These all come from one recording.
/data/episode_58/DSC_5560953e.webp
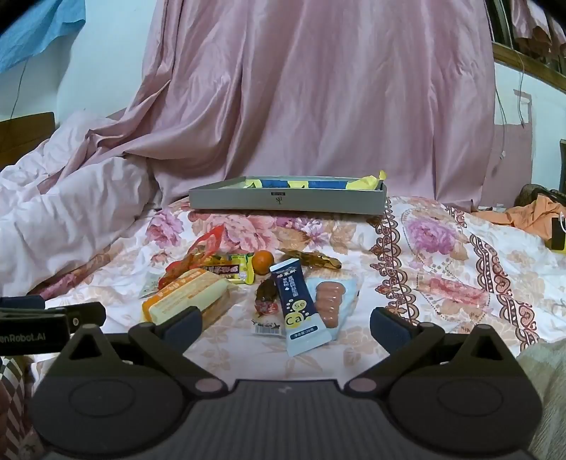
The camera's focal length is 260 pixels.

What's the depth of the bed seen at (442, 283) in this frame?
308 millimetres
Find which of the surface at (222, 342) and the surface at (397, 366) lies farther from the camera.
the surface at (222, 342)
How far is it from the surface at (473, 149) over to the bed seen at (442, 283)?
518 millimetres
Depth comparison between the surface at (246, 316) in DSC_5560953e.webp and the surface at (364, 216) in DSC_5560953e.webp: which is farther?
the surface at (364, 216) in DSC_5560953e.webp
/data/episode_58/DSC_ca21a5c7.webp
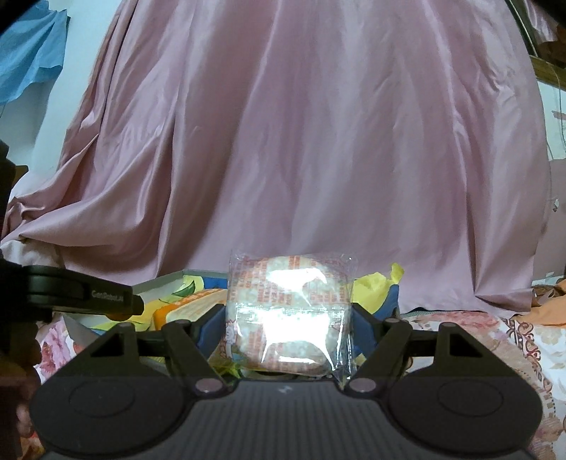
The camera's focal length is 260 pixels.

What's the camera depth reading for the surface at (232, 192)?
501 millimetres
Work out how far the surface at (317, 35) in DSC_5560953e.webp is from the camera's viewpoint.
564 millimetres
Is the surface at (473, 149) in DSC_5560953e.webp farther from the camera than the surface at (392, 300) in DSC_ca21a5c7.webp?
yes
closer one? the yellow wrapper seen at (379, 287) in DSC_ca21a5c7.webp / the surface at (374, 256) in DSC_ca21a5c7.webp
the yellow wrapper seen at (379, 287) in DSC_ca21a5c7.webp
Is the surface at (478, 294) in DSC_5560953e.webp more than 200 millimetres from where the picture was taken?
yes
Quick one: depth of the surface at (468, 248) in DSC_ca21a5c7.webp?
428 millimetres
